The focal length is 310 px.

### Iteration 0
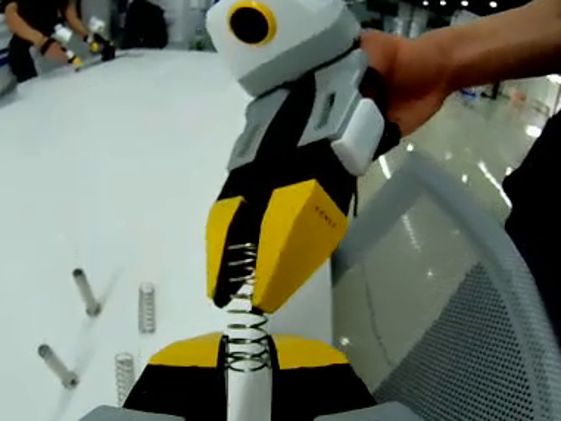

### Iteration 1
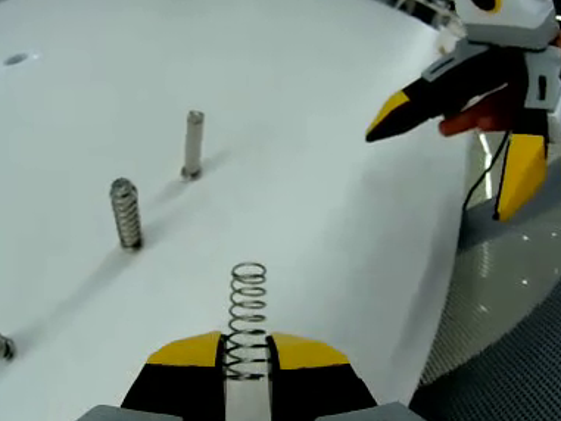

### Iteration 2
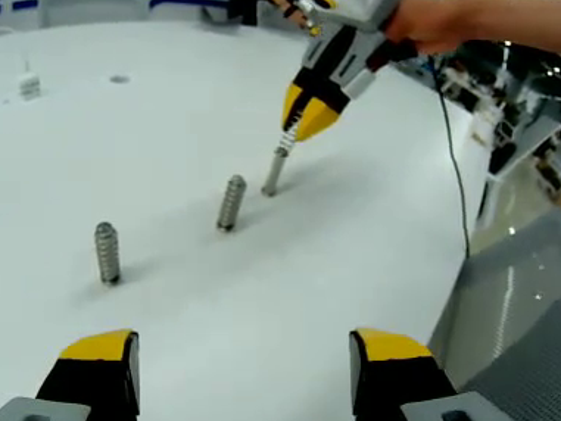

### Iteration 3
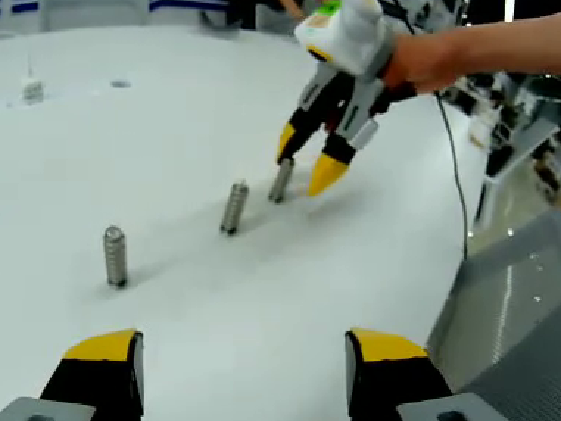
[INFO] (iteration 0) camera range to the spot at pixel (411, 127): 8.2 in
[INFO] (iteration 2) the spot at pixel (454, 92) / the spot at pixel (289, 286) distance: 240.6 in
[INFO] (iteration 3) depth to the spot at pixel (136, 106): 17.0 in
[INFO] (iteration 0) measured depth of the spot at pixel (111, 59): 48.9 in
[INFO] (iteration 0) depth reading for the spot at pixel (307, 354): 3.7 in
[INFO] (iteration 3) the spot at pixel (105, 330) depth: 7.3 in
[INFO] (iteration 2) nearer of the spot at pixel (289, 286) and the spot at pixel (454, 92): the spot at pixel (289, 286)
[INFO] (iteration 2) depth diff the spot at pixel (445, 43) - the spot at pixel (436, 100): -40.3 in
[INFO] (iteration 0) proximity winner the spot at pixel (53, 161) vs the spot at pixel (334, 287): the spot at pixel (334, 287)
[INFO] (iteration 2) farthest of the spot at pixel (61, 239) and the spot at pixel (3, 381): the spot at pixel (61, 239)
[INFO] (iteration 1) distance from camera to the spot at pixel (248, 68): 15.4 in
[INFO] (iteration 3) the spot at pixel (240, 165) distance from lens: 15.5 in
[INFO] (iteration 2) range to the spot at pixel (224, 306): 9.1 in
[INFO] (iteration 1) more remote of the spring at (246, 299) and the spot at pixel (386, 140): the spot at pixel (386, 140)
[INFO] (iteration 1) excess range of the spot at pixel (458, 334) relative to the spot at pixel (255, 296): 1.3 in
